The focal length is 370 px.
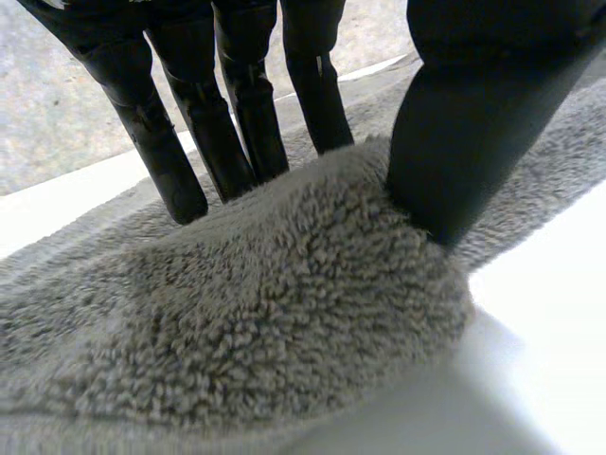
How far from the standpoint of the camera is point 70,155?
1.874 feet

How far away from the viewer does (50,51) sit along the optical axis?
51.7 cm

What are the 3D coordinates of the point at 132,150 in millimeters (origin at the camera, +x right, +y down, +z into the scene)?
(-275, -129, 592)

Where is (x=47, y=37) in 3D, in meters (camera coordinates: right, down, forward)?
(-0.356, -0.268, 0.512)

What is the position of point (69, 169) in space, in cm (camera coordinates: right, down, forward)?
(-36.6, -9.6, 57.6)

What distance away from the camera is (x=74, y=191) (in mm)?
457

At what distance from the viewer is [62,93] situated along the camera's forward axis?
21.23 inches

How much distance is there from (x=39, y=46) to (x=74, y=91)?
6.5cm

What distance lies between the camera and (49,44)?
514mm

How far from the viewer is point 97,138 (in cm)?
57.6

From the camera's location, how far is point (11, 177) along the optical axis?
554mm

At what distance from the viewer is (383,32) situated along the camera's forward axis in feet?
2.223

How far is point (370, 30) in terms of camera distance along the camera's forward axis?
66.9 cm
